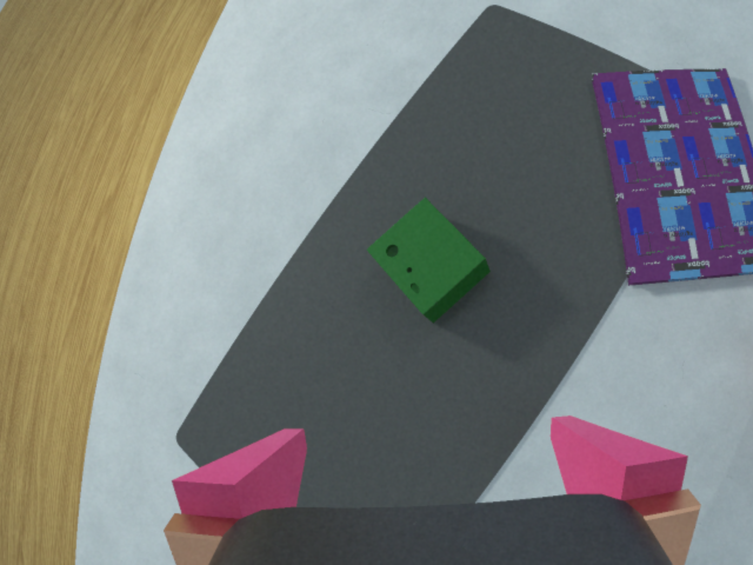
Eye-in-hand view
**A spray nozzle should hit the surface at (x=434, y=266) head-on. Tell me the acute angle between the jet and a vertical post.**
0 degrees

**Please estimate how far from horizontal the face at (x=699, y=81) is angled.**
0 degrees

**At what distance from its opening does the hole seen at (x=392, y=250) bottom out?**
5 millimetres

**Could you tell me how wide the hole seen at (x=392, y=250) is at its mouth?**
11 millimetres

